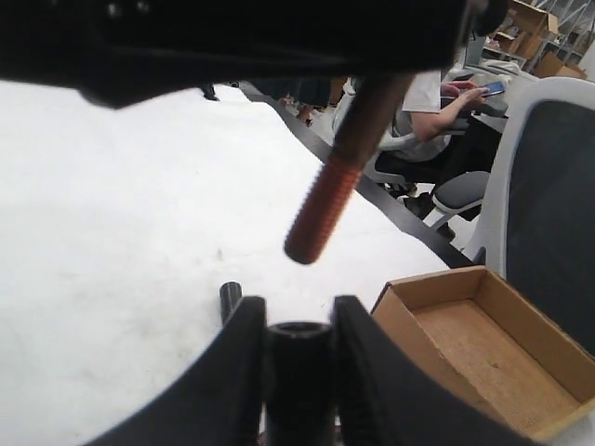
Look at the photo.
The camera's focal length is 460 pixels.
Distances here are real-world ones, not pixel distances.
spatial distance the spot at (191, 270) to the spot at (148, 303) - 5.3 cm
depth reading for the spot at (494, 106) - 178.2 cm
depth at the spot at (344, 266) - 47.2 cm
